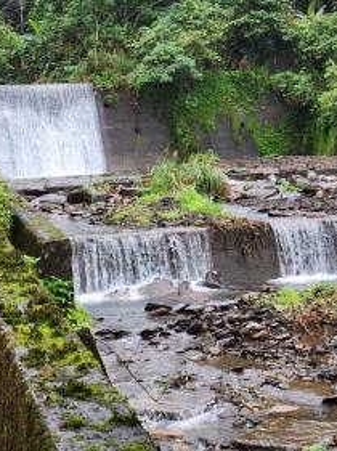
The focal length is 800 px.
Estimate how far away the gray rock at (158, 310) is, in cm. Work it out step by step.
Endpoints: (144, 307), (172, 309)
Physical span ≈ 31.3 cm
Span in the image = √((172 - 144)² + (309 - 307)²) = 28 px
Distance from the camera = focal length · physical span / span in the image = 800 · 31.3 / 28 = 894.3 cm
